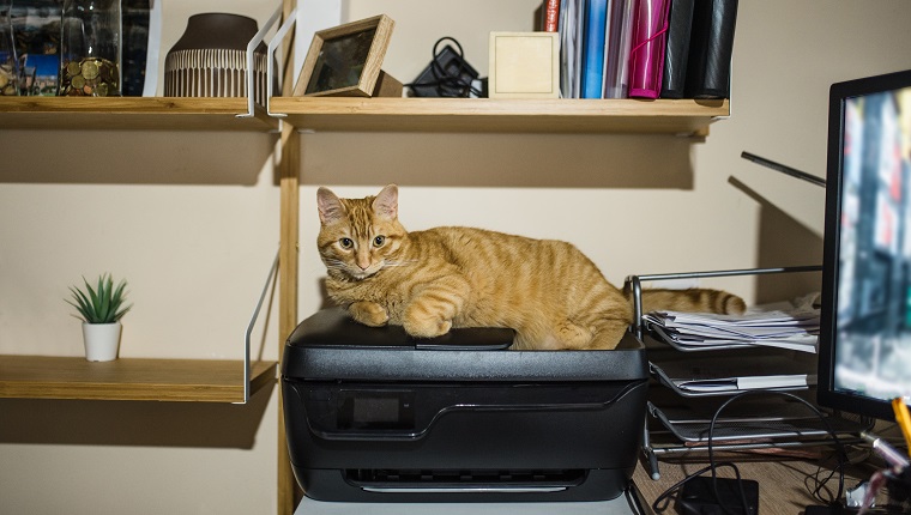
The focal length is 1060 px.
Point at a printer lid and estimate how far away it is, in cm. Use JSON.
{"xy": [444, 355], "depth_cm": 121.6}
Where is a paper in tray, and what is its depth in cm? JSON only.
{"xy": [734, 373], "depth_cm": 139.0}
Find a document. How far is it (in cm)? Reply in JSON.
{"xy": [740, 328], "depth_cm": 134.8}
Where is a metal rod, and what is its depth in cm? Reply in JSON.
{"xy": [251, 328], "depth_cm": 145.5}
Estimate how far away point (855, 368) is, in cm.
119.9
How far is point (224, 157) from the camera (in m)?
1.63
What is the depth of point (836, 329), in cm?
121.7
